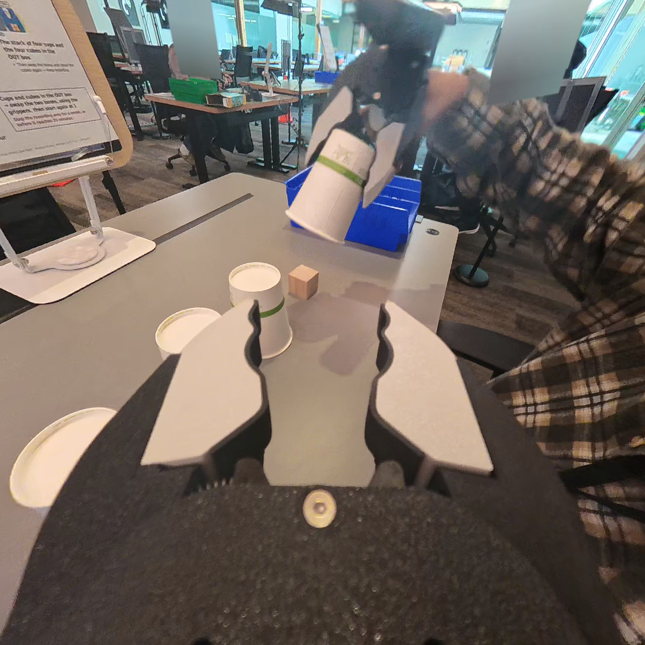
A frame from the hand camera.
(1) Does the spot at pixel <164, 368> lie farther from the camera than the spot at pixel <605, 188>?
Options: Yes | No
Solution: No
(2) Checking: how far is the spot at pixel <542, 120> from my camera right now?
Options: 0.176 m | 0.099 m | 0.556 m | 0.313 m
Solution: 0.313 m
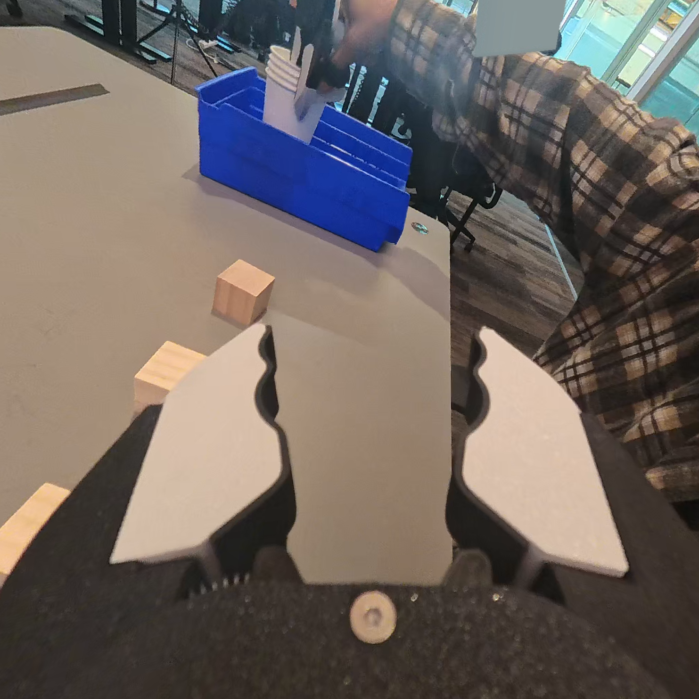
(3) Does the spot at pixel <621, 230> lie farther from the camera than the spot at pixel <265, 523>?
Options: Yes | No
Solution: Yes
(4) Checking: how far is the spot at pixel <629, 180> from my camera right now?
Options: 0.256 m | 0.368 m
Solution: 0.368 m
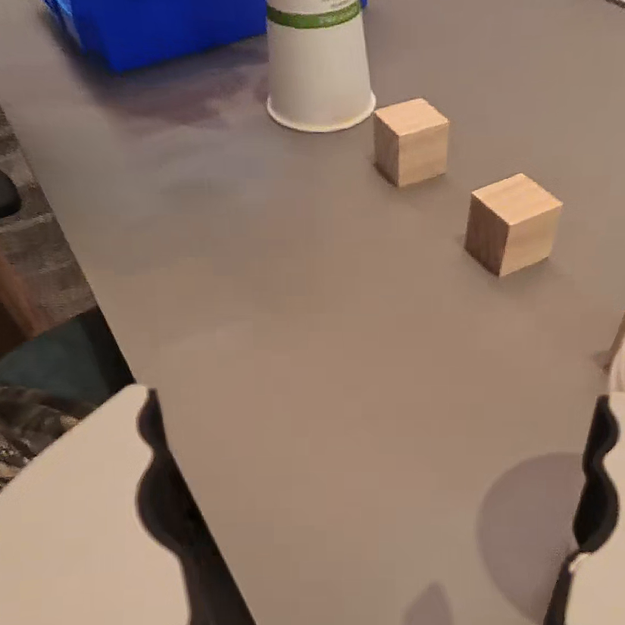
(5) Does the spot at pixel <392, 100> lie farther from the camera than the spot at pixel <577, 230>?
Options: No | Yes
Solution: Yes
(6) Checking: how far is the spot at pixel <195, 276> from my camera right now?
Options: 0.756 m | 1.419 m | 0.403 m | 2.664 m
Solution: 0.403 m
